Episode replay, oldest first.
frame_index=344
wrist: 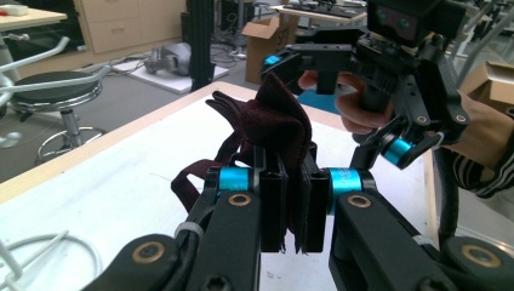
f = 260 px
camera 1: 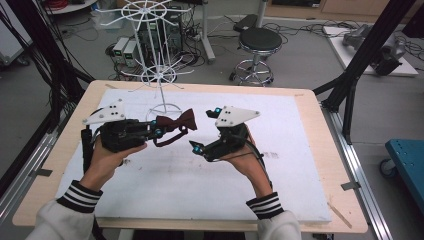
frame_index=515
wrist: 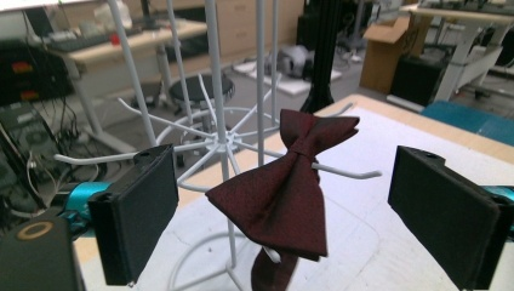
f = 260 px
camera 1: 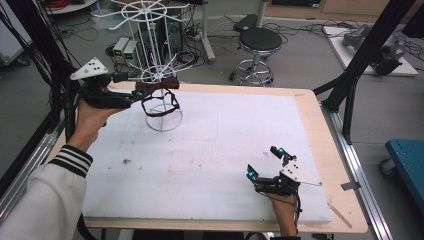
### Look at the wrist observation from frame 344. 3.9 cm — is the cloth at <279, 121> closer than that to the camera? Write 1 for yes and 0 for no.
0

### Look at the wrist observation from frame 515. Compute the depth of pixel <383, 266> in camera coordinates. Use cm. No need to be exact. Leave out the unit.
33

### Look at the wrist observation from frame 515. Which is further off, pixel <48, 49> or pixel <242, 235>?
pixel <48, 49>

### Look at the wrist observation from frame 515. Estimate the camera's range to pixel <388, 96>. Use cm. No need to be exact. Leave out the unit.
221

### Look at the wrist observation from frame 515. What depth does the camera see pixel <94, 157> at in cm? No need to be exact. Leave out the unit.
156

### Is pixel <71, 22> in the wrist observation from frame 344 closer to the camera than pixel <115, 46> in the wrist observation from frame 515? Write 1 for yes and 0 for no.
0

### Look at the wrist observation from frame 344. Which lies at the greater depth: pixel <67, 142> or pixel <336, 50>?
pixel <67, 142>

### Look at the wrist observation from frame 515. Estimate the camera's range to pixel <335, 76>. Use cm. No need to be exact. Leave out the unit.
259

